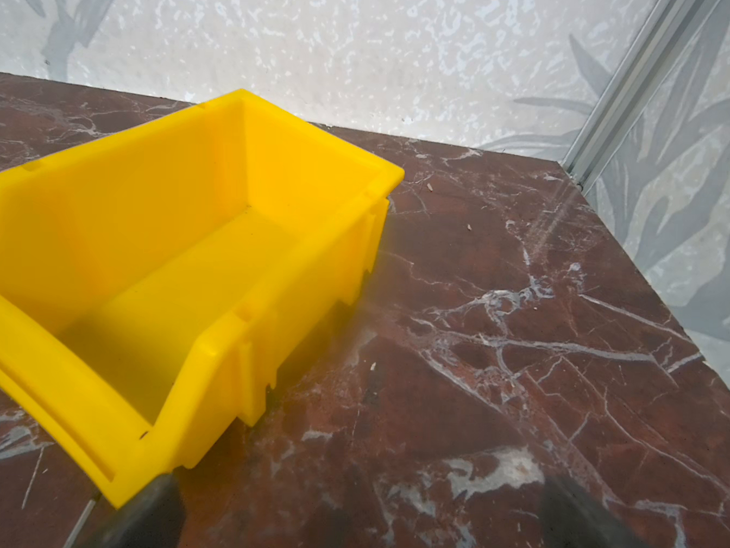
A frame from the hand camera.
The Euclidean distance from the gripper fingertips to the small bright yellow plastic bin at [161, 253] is 19.0cm.
